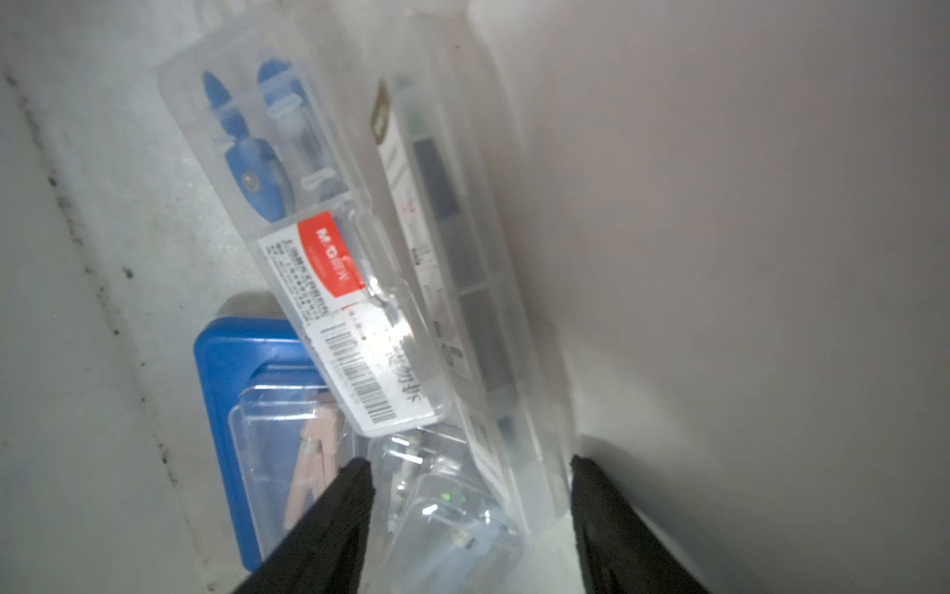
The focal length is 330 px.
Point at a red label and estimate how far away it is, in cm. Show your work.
Location: (328, 254)
Opposite edges: (311, 265), (347, 248)
Apparent span = sqrt((347 - 311)^2 + (265 - 248)^2) = 40 px
Physical span ≈ 1.0 cm
Depth = focal length * physical span / apparent span = 330 * 1.0 / 40 = 8.2 cm
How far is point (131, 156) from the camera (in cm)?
9.5
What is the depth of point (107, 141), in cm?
9.3
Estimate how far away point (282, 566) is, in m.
0.054
